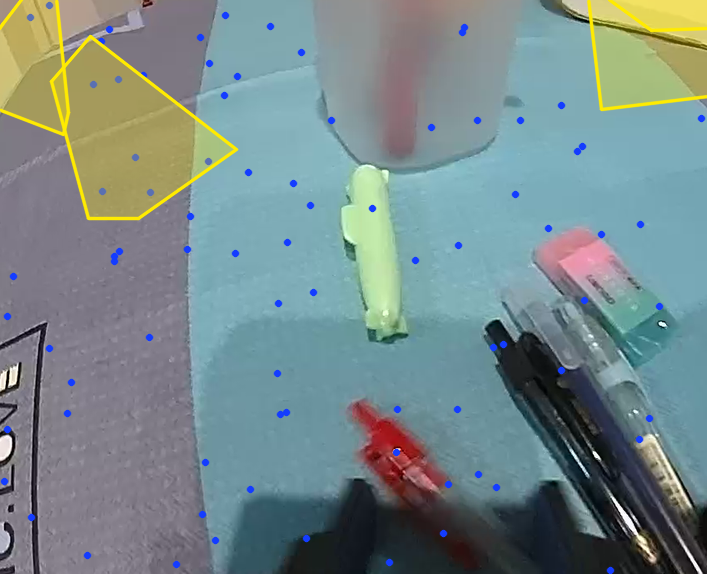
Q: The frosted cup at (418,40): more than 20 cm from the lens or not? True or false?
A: False.
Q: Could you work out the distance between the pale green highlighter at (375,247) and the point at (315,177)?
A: 5.2 cm.
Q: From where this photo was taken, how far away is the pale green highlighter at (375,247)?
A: 15.7 cm.
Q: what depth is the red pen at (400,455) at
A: 12.5 cm.
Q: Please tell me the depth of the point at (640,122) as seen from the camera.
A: 20.4 cm.
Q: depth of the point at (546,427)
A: 12.3 cm.
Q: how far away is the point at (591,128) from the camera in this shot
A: 20.1 cm.
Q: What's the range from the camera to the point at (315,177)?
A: 19.3 cm.
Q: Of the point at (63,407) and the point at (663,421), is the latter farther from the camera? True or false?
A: False.
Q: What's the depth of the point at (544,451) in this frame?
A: 12.2 cm.
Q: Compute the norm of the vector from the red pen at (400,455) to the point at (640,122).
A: 18.9 cm.
